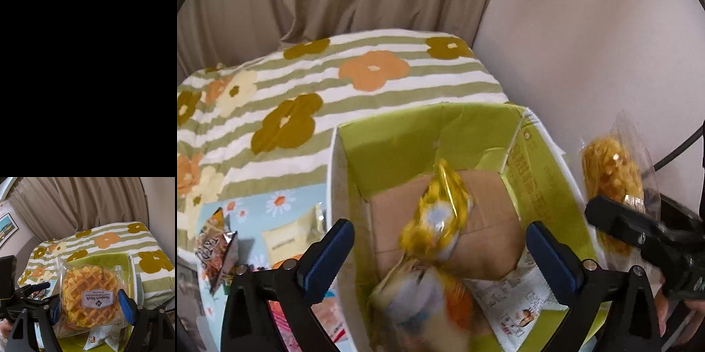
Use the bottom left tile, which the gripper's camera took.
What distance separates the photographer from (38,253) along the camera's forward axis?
1295 mm

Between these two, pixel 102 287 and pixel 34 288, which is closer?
pixel 102 287

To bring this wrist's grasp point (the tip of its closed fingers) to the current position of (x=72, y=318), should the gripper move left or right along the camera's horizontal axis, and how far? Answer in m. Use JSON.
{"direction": "left", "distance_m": 0.027}

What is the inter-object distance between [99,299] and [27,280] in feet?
3.79

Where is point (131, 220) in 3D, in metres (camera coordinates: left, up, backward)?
(-0.665, 0.699, -1.020)

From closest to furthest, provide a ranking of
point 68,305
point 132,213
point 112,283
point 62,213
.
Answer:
point 68,305 < point 112,283 < point 132,213 < point 62,213

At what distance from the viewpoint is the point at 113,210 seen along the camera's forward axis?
985 millimetres

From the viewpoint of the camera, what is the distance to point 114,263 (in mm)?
270

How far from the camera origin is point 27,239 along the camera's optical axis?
4.497 ft

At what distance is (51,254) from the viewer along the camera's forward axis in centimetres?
121.1

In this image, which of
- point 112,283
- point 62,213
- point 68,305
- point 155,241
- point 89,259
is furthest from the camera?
point 62,213

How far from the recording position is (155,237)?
2.523 ft

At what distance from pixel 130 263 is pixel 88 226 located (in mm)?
1229

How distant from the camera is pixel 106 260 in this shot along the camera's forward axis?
277 mm

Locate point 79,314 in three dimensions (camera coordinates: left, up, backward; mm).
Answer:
(9, -53, -76)

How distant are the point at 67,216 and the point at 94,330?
4.936 feet

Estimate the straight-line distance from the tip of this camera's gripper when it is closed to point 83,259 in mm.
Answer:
187

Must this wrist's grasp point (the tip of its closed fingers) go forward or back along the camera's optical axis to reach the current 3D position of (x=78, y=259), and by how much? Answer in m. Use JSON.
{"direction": "forward", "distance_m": 0.184}

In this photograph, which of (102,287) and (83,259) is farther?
(83,259)

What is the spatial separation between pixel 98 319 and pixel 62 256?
1.03 meters

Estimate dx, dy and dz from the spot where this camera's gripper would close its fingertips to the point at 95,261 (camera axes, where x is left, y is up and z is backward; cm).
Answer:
(-1.9, 5.6, -16.6)

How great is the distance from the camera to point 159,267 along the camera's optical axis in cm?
34.6

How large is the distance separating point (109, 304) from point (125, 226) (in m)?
1.07

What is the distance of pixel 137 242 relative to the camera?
24.94 inches

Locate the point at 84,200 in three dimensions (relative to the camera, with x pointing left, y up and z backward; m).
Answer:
(0.066, 0.922, -0.915)

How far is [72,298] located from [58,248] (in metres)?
1.22

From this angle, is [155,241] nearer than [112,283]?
No
